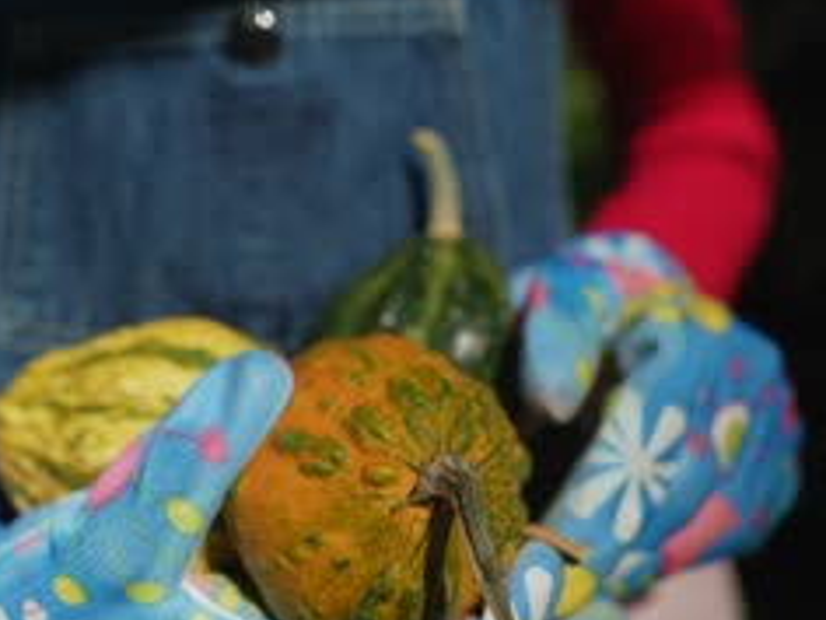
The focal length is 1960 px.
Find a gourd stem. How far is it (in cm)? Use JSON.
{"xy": [467, 506], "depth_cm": 59.2}
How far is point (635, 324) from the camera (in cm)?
72.4
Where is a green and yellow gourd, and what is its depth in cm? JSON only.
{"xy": [432, 281], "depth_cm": 73.1}
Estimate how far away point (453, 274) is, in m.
0.74
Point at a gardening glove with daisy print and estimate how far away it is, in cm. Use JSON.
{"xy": [656, 411], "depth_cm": 69.8}
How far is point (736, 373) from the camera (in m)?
0.73
